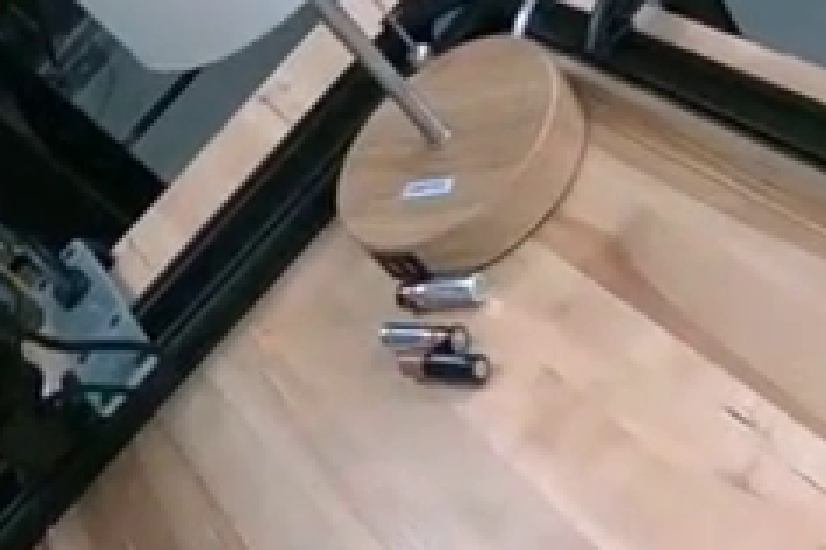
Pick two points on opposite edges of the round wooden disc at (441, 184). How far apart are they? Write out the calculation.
True size ≈ 13.0 cm
Opposite edges: (375, 251), (558, 68)
Apparent size = √((558 - 375)² + (251 - 68)²) = 259 px
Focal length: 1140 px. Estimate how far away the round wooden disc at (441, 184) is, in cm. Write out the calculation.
Depth = focal length · true size / apparent size = 1140 · 13.0 / 259 = 57.2 cm
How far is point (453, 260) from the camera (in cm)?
57.6
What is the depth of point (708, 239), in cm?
50.5
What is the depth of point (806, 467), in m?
0.424
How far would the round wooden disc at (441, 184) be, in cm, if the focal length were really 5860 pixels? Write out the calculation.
Depth = focal length · true size / apparent size = 5860 · 13.0 / 259 = 294.1 cm
